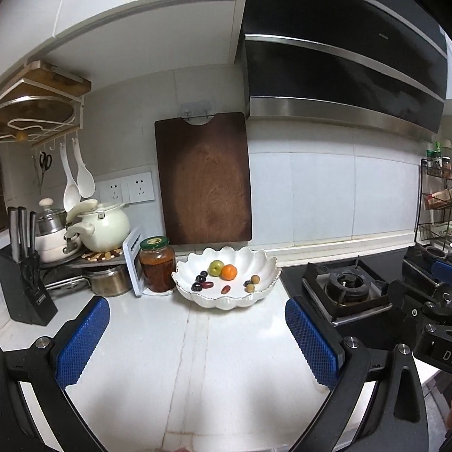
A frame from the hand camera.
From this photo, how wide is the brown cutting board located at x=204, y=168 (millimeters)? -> 263
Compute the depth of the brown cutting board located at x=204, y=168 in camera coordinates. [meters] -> 0.595
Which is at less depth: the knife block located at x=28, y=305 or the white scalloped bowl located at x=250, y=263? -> knife block
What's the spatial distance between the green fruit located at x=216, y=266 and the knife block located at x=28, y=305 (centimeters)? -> 55.1
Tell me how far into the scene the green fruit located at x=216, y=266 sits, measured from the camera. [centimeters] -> 61.9
